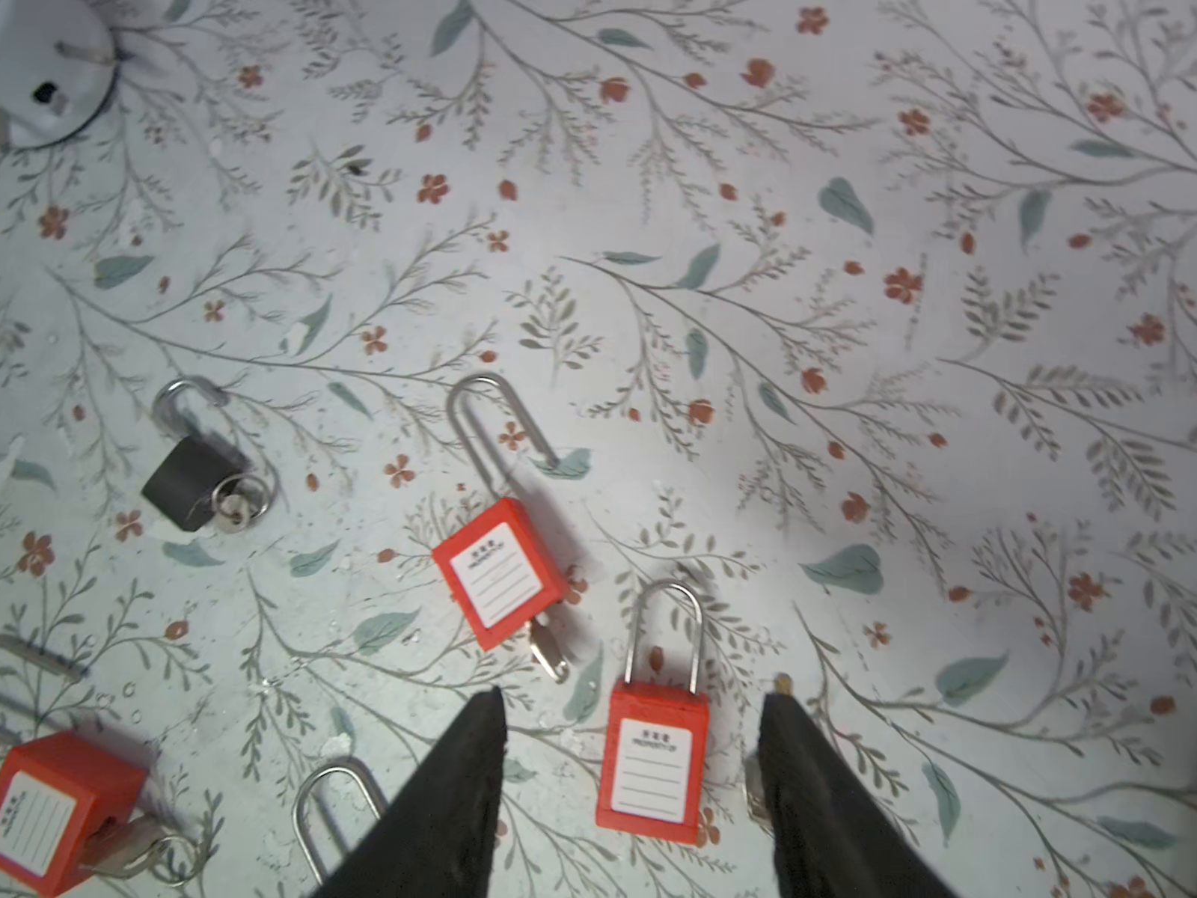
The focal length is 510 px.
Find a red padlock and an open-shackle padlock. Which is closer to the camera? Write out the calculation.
Red padlock: pixel (656, 740), depth ≈ 19.2 cm
Open-shackle padlock: pixel (202, 484), depth ≈ 22.7 cm
Comparison: 19.2 < 22.7
Answer: red padlock
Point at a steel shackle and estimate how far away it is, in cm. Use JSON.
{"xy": [661, 584], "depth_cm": 21.1}
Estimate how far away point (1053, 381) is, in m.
0.224
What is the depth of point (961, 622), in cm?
21.0
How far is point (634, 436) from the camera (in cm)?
23.1
